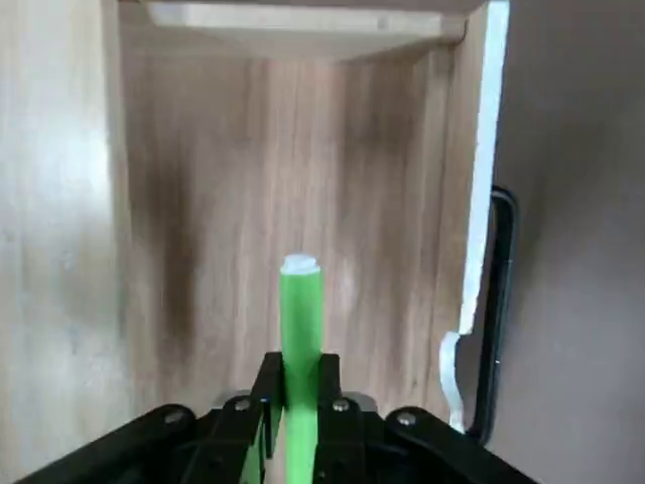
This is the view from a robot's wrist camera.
[request] Quick one: the point at (47, 17) or the pulled-out light-wood drawer located at (202, 202), which is farther out from the camera?
[reply] pulled-out light-wood drawer located at (202, 202)
[request] For this image, determine the depth of the point at (260, 338). In inches, please. No need to be exact. Leave out the unit.
[reply] 10
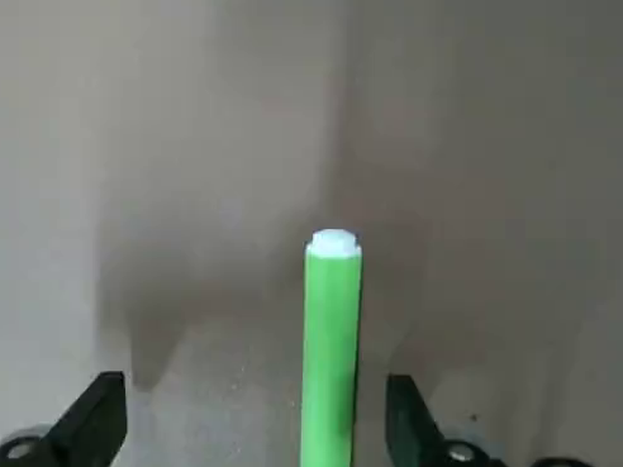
[request] For this image, determine the depth of the green stick located at (331, 372). In inches, please. No need to be exact. Leave out the unit.
[reply] 6
